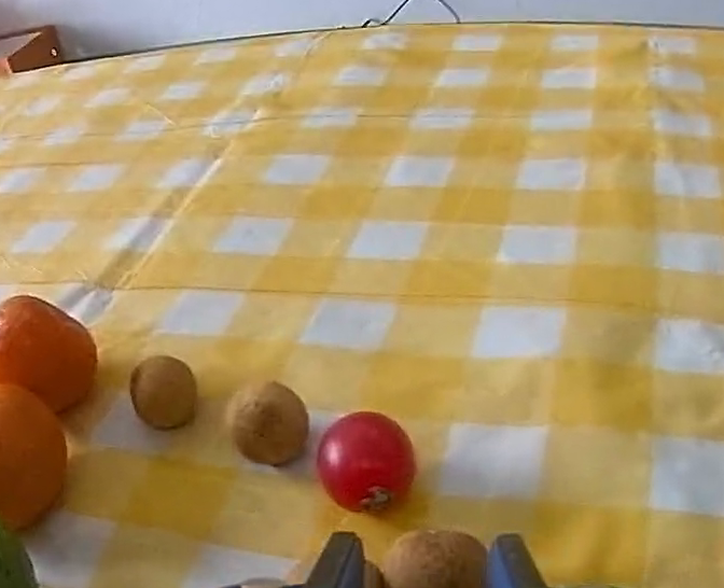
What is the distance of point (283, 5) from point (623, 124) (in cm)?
153.0

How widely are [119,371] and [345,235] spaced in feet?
0.369

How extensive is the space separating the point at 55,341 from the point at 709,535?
0.731ft

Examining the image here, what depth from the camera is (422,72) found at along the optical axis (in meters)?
0.480

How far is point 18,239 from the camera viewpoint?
1.328ft

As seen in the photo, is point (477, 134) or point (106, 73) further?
point (106, 73)

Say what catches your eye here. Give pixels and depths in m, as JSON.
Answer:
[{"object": "small brown fruit", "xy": [434, 579], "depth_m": 0.187}]

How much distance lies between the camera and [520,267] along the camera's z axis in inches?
12.25

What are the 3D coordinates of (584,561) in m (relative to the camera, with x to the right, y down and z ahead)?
(0.059, 0.072, 0.203)

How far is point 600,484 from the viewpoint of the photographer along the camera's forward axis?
223 mm

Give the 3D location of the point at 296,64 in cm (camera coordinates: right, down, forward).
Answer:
(-4.5, -15.4, 52.6)

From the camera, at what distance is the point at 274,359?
0.957 ft

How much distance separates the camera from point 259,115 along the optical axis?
466 millimetres

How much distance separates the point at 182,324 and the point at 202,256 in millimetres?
48

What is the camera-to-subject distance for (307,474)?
246mm

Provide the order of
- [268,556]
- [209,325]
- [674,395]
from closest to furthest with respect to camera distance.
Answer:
1. [268,556]
2. [674,395]
3. [209,325]

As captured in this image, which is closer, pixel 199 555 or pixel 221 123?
pixel 199 555

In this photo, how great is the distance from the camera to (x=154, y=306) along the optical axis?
332 millimetres
